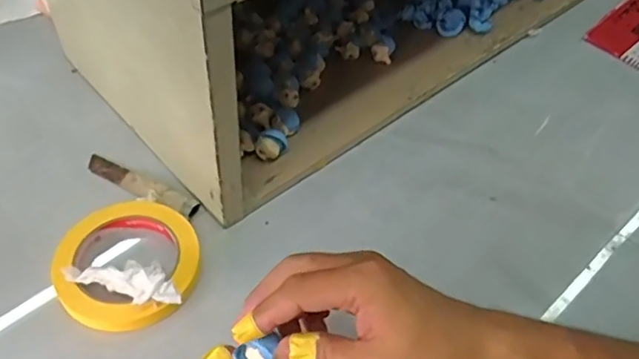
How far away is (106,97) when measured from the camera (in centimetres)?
58.3

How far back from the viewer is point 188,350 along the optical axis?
0.435 meters

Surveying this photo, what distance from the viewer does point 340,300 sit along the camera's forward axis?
334mm

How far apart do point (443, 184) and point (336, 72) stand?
6.38 inches

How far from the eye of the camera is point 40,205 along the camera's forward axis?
51.4cm

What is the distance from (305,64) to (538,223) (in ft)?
0.880

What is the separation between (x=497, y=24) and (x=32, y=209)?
51.5cm

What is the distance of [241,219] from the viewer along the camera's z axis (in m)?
0.501

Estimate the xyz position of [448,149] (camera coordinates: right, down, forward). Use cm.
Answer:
(12.4, -2.9, 56.7)

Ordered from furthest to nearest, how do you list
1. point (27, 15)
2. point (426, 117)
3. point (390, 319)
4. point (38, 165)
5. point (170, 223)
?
1. point (27, 15)
2. point (426, 117)
3. point (38, 165)
4. point (170, 223)
5. point (390, 319)

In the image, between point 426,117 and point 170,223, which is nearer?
point 170,223

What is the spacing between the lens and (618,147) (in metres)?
0.581

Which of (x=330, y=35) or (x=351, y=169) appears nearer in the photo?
(x=351, y=169)

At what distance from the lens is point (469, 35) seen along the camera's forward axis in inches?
25.82

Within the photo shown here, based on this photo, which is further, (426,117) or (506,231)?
(426,117)

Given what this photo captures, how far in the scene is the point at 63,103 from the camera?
0.582 m

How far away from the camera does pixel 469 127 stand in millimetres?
585

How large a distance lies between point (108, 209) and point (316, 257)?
0.214m

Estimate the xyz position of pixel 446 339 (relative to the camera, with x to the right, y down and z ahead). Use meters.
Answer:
(0.072, 0.090, 0.335)

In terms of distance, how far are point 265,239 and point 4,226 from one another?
22.1 centimetres

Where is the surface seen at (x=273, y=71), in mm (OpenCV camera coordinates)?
(-45, -107, 588)

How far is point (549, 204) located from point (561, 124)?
0.386 feet

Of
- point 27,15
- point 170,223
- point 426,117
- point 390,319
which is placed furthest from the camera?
point 27,15
